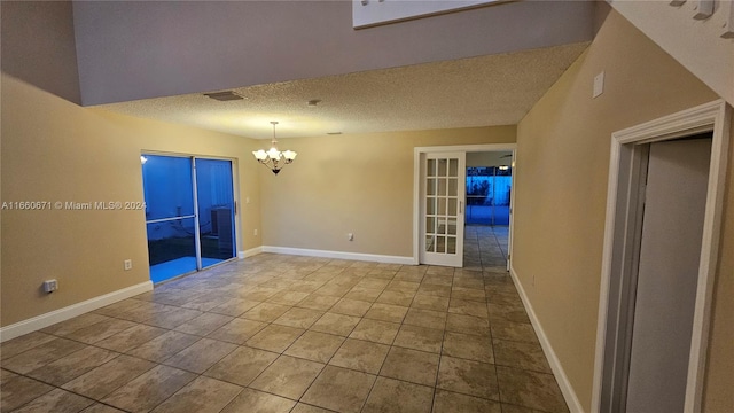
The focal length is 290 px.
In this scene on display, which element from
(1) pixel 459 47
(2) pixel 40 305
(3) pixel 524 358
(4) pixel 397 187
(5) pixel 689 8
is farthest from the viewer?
(4) pixel 397 187

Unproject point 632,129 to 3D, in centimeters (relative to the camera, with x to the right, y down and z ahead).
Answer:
(125, -36, 136)

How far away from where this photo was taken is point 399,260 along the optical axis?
5.36m

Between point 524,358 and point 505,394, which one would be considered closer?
point 505,394

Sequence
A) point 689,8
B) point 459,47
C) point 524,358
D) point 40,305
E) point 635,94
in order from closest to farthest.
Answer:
point 689,8 → point 635,94 → point 459,47 → point 524,358 → point 40,305

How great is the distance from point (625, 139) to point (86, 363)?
424cm

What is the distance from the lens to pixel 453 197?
16.6 ft

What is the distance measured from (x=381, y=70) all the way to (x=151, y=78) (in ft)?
7.95

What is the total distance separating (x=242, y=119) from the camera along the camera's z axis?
412 cm

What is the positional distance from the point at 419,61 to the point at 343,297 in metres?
2.97

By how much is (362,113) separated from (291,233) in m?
3.33

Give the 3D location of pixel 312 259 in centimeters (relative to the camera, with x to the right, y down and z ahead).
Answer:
(-108, 106, 573)

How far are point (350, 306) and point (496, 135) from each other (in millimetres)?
3458

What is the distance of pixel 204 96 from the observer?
301 cm

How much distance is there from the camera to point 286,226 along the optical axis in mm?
6121

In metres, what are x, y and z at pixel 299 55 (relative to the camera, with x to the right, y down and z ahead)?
(-0.58, -1.31, 2.50)

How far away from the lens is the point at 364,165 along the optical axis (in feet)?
17.7

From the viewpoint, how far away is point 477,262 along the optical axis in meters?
5.46

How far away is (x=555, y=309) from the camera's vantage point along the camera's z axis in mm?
2391

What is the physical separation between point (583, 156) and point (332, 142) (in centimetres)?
432

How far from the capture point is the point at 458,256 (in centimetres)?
511

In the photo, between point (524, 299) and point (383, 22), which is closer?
point (383, 22)

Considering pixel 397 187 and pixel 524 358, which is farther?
pixel 397 187
